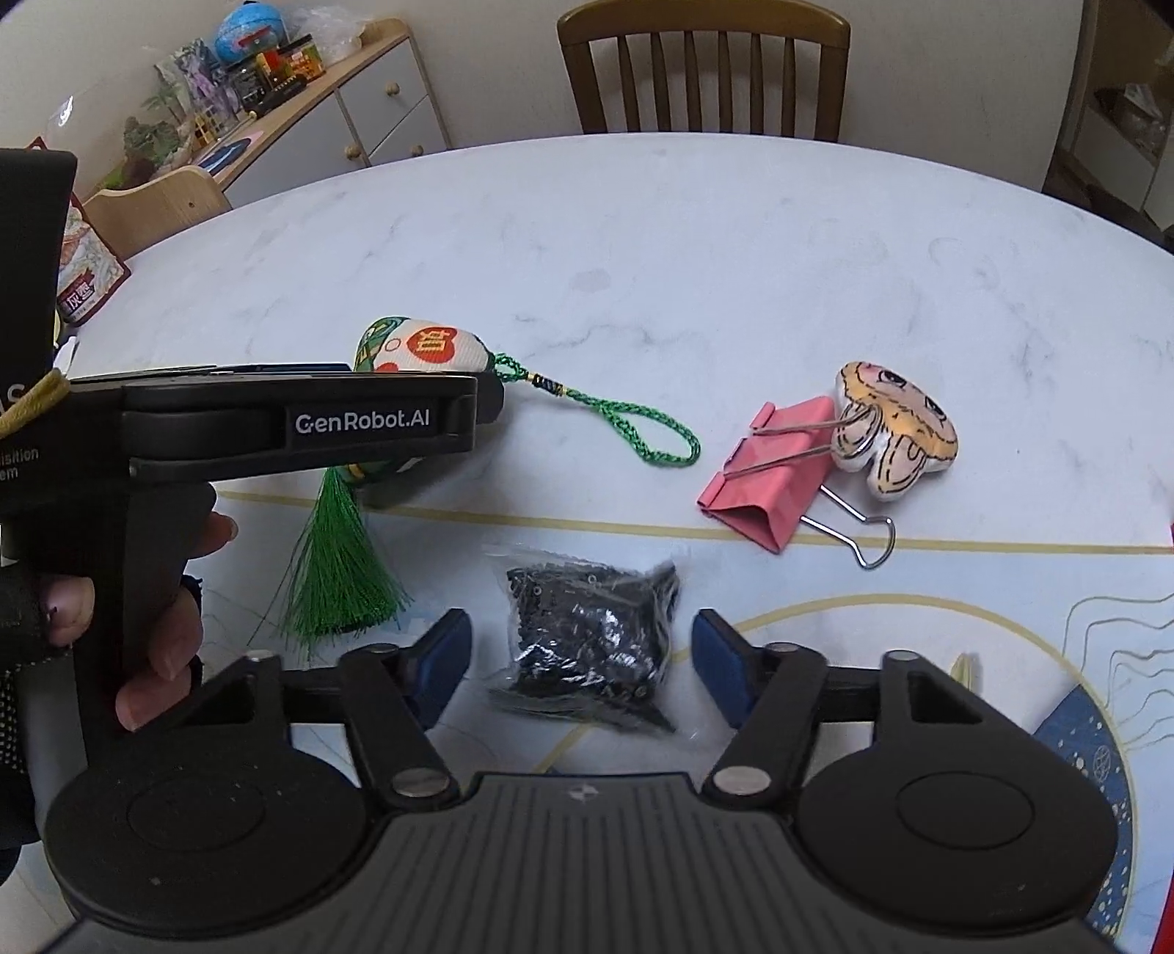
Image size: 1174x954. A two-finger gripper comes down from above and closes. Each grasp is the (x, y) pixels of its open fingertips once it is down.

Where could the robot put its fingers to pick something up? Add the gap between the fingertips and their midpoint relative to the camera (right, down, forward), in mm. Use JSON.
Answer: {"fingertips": [[789, 383], [886, 548]], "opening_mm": 74, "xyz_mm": [91, -11, 180]}

